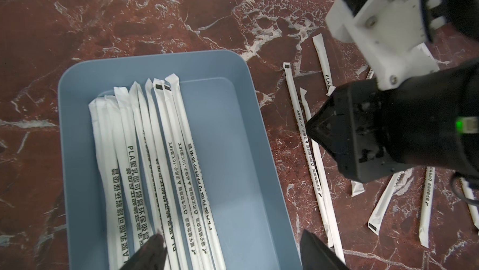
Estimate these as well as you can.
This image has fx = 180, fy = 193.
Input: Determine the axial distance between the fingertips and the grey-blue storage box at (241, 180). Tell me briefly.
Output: 0.108 meters more.
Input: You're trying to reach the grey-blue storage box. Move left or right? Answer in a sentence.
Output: I'd say right.
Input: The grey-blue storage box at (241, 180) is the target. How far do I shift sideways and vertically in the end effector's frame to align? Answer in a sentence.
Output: Move the gripper 0.010 meters to the right and 0.050 meters down.
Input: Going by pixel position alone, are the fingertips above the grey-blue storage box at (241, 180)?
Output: No.
